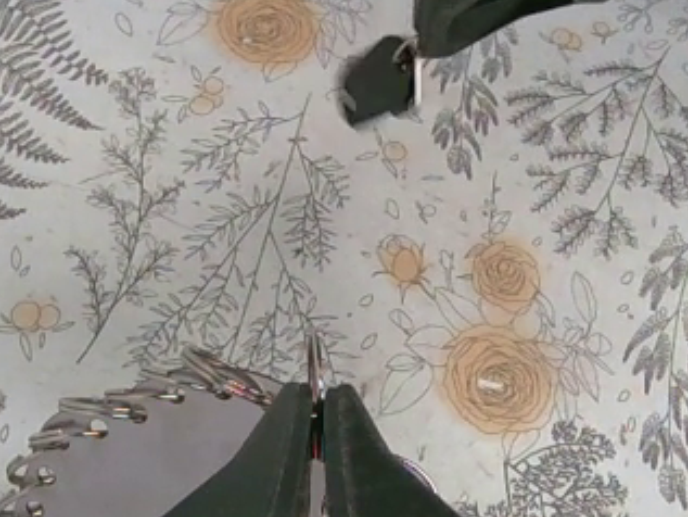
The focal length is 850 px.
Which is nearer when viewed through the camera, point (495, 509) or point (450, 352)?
point (495, 509)

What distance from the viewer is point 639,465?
288mm

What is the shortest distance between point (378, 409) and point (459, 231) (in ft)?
0.252

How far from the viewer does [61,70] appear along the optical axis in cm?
32.7

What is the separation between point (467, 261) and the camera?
1.031 feet

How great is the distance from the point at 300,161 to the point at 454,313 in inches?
3.23

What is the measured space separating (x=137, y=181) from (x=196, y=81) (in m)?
0.050

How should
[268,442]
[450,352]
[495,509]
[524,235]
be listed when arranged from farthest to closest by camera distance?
[524,235] → [450,352] → [495,509] → [268,442]

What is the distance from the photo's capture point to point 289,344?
291mm

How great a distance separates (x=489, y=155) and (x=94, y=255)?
156 mm

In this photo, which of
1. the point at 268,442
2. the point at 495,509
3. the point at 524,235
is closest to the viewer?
the point at 268,442

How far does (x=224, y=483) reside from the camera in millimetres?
97

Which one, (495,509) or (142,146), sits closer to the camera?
(495,509)

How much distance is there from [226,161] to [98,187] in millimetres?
48

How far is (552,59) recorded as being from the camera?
36.1 cm

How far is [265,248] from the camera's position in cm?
30.5

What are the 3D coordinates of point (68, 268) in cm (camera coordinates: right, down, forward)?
(-9.6, 0.4, 29.2)

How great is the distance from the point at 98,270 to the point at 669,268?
21.3 centimetres

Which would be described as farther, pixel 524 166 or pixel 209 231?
pixel 524 166

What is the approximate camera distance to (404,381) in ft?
0.953

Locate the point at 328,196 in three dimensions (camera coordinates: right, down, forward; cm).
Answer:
(-0.6, -2.3, 31.8)

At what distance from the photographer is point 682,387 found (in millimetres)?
303

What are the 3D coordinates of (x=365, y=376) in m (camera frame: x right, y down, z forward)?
(0.007, 0.041, 0.289)
